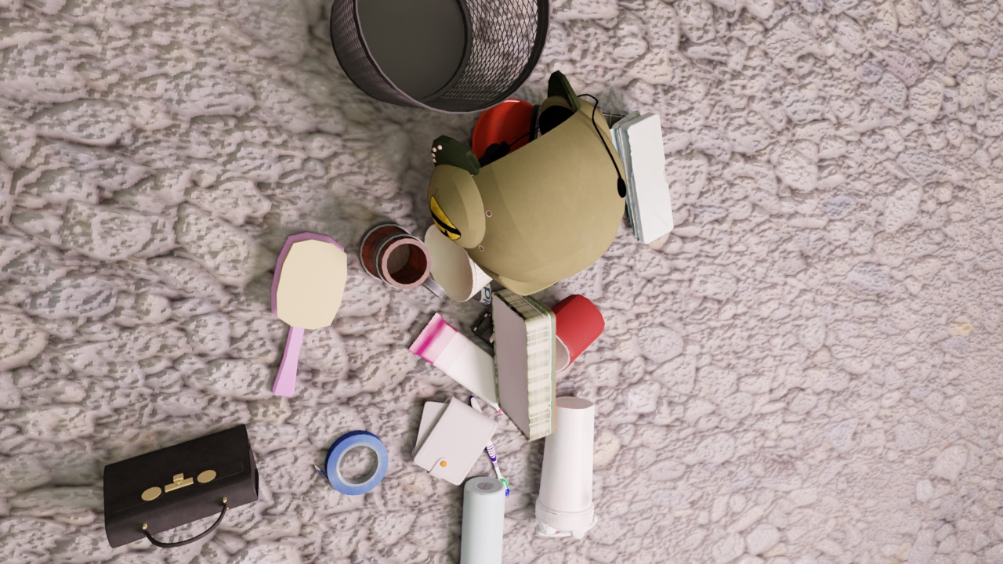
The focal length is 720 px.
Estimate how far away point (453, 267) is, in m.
0.978
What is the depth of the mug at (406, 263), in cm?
97.1
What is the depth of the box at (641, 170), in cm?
110.4
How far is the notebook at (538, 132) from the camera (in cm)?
107.1
